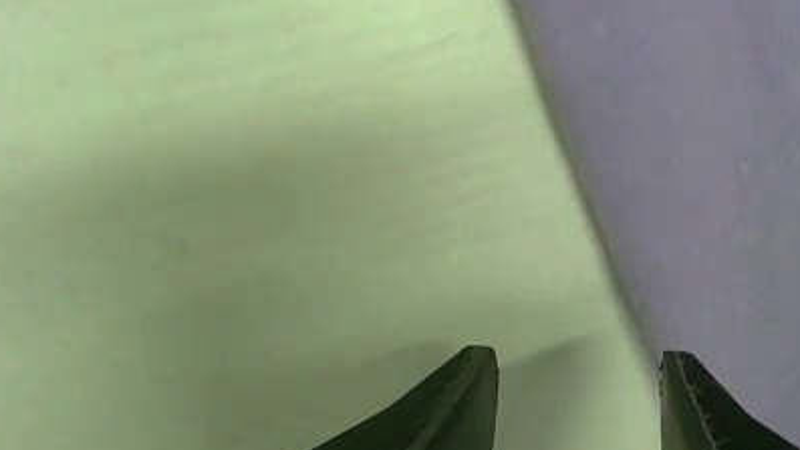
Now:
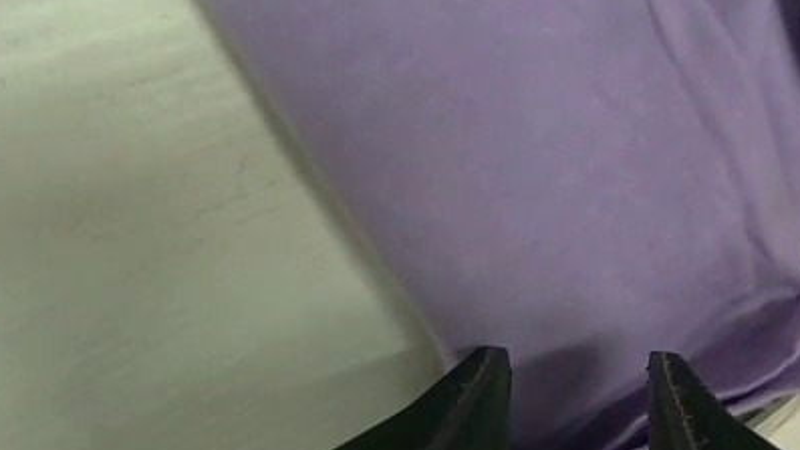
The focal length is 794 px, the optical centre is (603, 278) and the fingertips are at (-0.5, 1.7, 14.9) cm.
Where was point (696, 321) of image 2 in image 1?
out of view
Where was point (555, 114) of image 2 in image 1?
[794, 257]
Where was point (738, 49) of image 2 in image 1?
out of view
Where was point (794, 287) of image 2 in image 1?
out of view
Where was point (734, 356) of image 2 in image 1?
out of view
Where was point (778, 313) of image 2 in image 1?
out of view
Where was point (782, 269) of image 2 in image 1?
out of view
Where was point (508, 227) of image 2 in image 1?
[754, 342]
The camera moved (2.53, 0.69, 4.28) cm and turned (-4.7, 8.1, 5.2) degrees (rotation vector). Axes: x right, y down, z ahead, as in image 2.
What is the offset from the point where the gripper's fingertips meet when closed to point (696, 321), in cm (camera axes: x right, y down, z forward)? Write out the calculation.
Same point in image 1: out of view, so can't triangulate
Estimated depth ≈ 17.9 cm
Right of the camera = (x − centre x) × depth ÷ focal length = (696 − 603) × 17.9 ÷ 794 = 2.1 cm
Down from the camera = (y − centre y) × depth ÷ focal length = (321 − 278) × 17.9 ÷ 794 = 1.0 cm
Offset = (right, down, depth) − fingertips = (2.1, 1.0, 17.9) − (-0.5, 1.7, 14.9) = (2.6, -0.7, 3.0) cm
Would the fingertips close on that exact spot? no
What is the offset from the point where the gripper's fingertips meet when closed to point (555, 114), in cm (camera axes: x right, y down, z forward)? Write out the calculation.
Same point in image 1: (794, 257)
Lens distortion: small
Corrected for the turn = (794, 257) rotated by (4.7, -8.1, -5.2) degrees = (674, 181)
Disparity in x = 674 − 555 = 119 px
Pixels from centre = 674 − 603 = 71 px
Depth = (focal length × move right − pixels from centre × move ahead) ÷ disparity = (794 × 2.53 − 71 × 4.28) ÷ 119 = (2008.82 − 303.88) ÷ 119 = 1704.94 ÷ 119 = 14.3 cm
Right of the camera = (x − centre x) × depth ÷ focal length = (555 − 603) × 14.3 ÷ 794 = -0.9 cm
Down from the camera = (y − centre y) × depth ÷ focal length = (114 − 278) × 14.3 ÷ 794 = -3.0 cm
Offset = (right, down, depth) − fingertips = (-0.9, -3.0, 14.3) − (-0.5, 1.7, 14.9) = (-0.4, -4.7, -0.6) cm
Would the fingertips close on that exact spot? no
